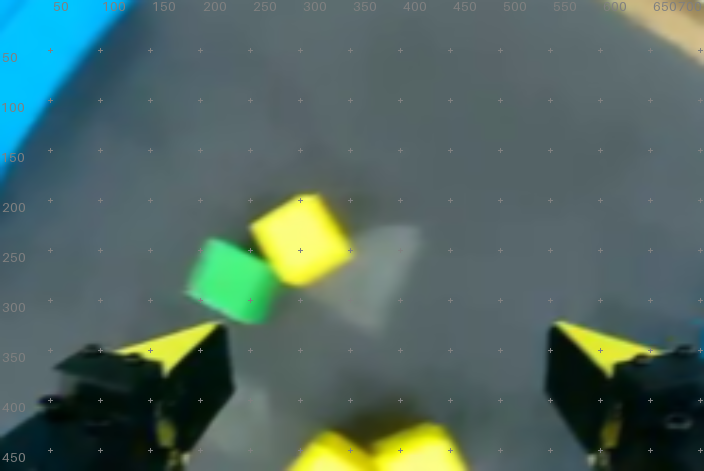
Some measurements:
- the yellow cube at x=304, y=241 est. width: 35 millimetres
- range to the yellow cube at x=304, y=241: 187 millimetres
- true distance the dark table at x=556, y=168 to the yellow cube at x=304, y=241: 138 millimetres
